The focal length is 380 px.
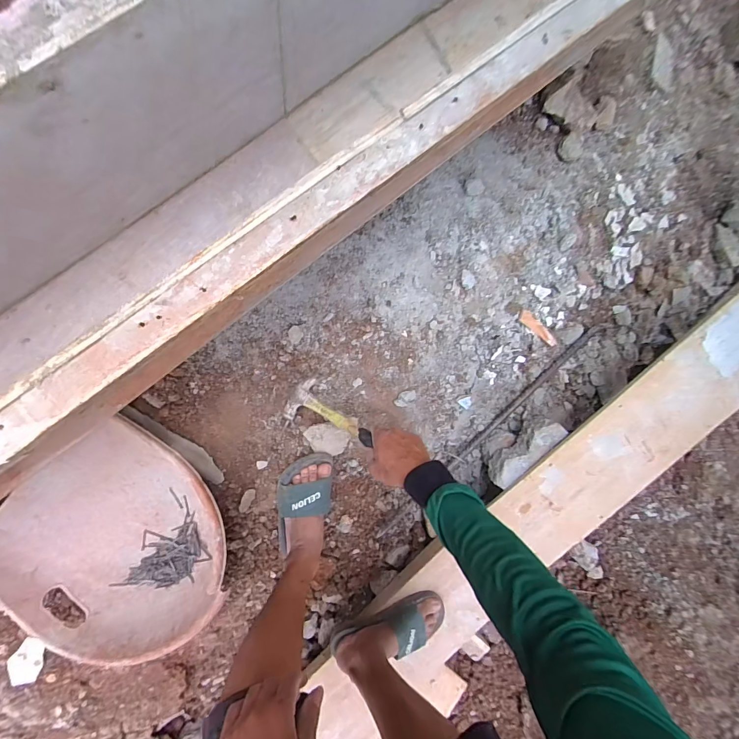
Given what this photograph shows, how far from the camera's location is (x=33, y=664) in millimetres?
731

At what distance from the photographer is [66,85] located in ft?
1.170

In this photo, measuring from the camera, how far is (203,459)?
75.4cm

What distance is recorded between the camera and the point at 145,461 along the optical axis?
0.713 meters

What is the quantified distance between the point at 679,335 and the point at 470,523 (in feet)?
3.141

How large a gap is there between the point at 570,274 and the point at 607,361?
255 millimetres

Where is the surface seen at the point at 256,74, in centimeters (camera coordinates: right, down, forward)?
(-15.7, -40.8, 52.4)

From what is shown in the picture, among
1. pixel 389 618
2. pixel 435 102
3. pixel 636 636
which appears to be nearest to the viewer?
pixel 435 102

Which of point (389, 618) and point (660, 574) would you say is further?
point (660, 574)

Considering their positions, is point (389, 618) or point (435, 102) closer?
point (435, 102)

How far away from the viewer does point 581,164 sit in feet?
2.964

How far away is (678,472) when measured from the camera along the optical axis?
1.037 metres

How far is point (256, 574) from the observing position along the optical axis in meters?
0.837

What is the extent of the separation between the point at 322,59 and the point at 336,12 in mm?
78

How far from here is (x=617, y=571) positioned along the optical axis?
1.008 meters

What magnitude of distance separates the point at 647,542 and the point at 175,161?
1344 millimetres

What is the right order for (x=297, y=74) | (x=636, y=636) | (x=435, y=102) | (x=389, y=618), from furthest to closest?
(x=636, y=636)
(x=389, y=618)
(x=297, y=74)
(x=435, y=102)

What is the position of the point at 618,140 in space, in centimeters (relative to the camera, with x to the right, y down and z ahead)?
(61.2, -56.1, 92.9)

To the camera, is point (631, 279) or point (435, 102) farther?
point (631, 279)

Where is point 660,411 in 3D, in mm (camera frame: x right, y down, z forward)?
(621, 89, 808)

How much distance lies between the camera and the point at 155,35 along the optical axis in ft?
1.223

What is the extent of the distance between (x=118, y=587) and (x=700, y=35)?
193.5cm

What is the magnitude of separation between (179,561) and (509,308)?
0.913 m
